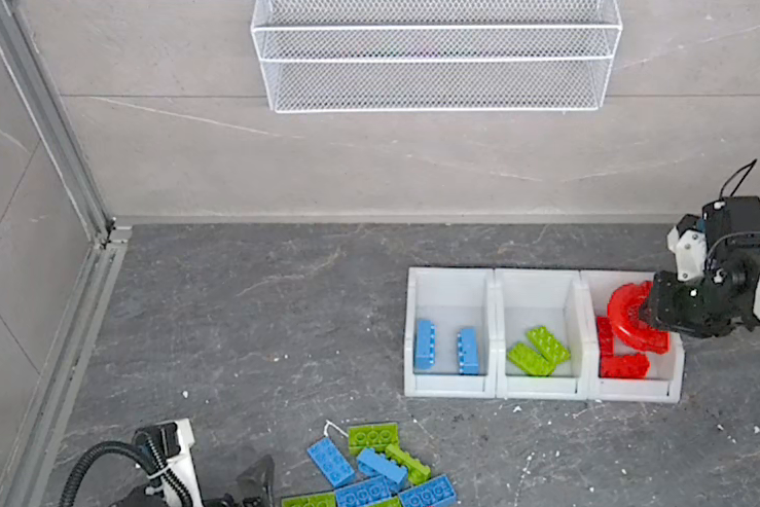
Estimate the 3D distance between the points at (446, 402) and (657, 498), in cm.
29.3
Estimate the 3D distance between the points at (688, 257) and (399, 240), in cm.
46.3
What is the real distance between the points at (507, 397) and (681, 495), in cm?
24.8
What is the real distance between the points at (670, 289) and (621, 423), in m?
0.206
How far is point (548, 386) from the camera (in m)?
0.991
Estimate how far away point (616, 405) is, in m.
1.015
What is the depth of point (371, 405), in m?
1.018
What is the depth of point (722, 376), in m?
1.048
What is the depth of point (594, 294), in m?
1.043
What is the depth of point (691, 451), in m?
0.975
